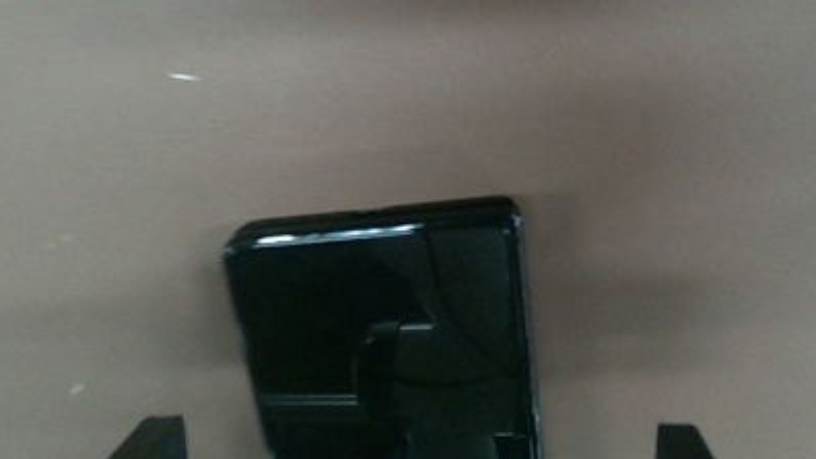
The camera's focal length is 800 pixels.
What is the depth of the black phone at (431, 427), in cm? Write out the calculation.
Physical size ≈ 7.1 cm
Edges: (267, 443), (538, 417)
Size in pixels = √((538 - 267)² + (443 - 417)²) = 272 px
Distance from the camera = focal length × physical size / size in pixels = 800 × 7.1 / 272 = 20.9 cm
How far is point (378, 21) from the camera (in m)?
0.178
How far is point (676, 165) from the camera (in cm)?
19.1
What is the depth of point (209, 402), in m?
0.212
